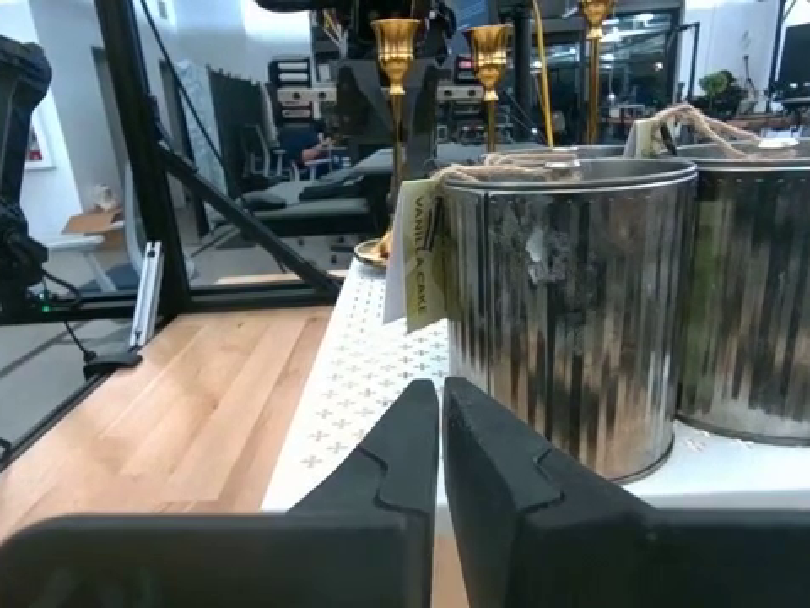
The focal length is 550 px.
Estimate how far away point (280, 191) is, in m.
1.351
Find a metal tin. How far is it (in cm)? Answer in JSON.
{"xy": [571, 250], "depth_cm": 14.2}
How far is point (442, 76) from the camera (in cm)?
43.6
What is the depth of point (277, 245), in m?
0.755
